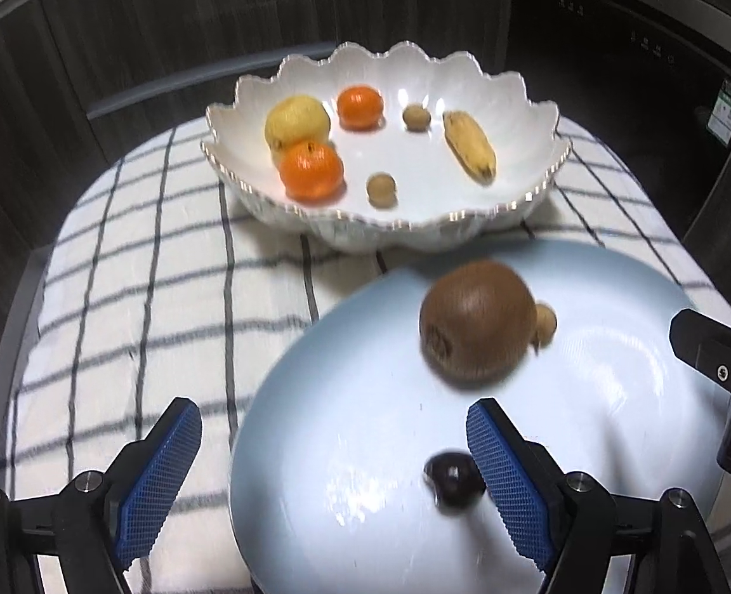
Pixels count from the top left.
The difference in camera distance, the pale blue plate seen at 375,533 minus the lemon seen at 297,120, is -12.4 cm.
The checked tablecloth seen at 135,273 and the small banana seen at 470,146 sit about 28.8 cm from each other.
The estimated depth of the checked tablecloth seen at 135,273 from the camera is 26.2 cm.
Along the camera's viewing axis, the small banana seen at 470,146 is 30.0 cm out.
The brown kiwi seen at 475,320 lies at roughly 17.5 cm from the camera.
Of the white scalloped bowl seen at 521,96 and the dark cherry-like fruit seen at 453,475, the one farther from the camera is the white scalloped bowl.
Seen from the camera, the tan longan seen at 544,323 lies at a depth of 20.7 cm.
